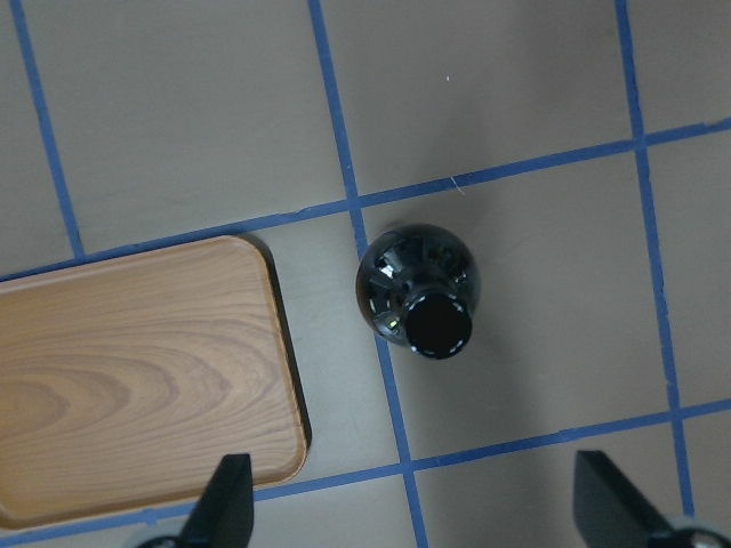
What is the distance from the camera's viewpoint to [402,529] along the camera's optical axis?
485 mm

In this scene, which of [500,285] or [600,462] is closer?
[600,462]

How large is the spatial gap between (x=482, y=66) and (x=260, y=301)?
0.886 ft

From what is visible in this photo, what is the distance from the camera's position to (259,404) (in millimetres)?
471

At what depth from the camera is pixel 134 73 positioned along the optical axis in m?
0.437

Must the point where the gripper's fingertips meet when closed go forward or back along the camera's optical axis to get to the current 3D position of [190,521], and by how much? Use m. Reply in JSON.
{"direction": "back", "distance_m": 0.046}

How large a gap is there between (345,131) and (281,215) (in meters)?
0.088

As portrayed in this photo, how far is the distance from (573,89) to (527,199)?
9.5 centimetres

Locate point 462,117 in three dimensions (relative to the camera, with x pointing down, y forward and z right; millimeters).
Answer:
(-129, 436, 75)

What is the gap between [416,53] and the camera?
0.430 meters

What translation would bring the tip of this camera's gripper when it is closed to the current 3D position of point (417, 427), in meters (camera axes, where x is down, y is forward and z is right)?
(0.080, 0.312, 0.030)

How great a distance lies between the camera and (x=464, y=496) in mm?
480

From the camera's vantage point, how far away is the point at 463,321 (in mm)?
218

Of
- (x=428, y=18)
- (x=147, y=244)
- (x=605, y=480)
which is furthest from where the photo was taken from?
(x=147, y=244)

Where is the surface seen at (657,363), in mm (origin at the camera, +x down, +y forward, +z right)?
(79, 460, 250)

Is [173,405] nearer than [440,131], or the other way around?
[440,131]

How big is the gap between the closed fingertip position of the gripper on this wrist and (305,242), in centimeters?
31.1

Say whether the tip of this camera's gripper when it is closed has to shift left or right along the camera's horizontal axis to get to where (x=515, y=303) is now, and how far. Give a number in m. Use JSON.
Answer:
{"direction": "right", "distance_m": 0.113}

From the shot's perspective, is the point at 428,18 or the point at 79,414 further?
the point at 79,414

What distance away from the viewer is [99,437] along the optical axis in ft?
1.570

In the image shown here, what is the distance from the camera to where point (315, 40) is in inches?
16.92

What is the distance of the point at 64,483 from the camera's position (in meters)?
0.485

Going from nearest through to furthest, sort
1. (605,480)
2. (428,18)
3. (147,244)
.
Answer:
(605,480), (428,18), (147,244)

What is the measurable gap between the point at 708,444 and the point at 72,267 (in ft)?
1.911

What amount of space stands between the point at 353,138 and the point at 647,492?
1.342 ft

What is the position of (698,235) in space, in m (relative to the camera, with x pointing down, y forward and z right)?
(-0.031, 0.444, 0.276)

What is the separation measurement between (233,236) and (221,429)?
0.574ft
